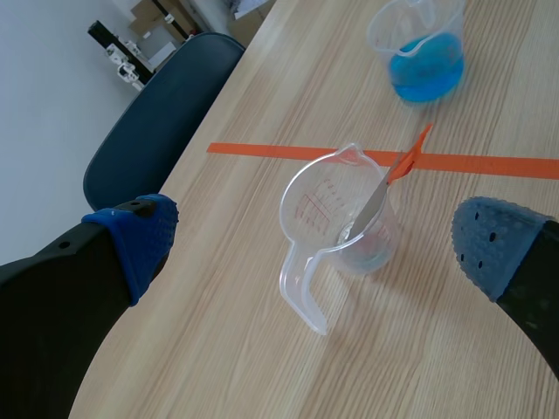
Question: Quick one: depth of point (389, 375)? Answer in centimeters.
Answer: 27.1

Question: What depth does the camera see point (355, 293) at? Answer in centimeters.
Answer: 32.0

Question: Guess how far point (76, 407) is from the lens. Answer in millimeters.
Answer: 432

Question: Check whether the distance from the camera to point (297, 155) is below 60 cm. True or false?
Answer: True

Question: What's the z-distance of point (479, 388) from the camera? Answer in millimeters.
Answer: 239

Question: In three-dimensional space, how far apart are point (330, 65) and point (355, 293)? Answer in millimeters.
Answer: 353

